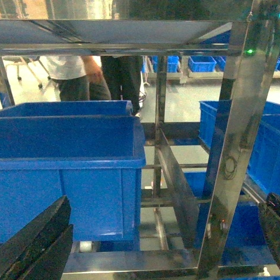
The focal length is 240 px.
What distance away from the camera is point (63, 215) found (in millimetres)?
92

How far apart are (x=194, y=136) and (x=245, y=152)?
2.784 feet

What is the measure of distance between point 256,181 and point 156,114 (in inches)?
21.99

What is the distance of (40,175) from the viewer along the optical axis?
0.387 m

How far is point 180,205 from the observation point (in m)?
0.602

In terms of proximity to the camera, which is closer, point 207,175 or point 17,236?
point 17,236

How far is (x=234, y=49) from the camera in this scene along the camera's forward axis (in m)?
0.239

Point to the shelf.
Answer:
(241, 151)

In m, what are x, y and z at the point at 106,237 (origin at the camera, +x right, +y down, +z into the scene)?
(-0.061, 0.182, 0.435)

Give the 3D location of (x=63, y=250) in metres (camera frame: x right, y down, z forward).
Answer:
(-0.030, 0.043, 0.092)

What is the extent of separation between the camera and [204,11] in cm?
20.5

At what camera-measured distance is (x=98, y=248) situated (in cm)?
44.3

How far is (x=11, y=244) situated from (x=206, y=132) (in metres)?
0.992

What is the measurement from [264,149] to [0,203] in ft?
1.890

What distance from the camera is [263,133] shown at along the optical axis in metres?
0.566

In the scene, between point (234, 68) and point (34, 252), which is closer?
point (34, 252)

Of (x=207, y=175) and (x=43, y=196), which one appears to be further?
(x=43, y=196)

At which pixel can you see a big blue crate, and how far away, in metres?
(48,175), 0.387 metres

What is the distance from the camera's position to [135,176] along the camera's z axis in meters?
0.397
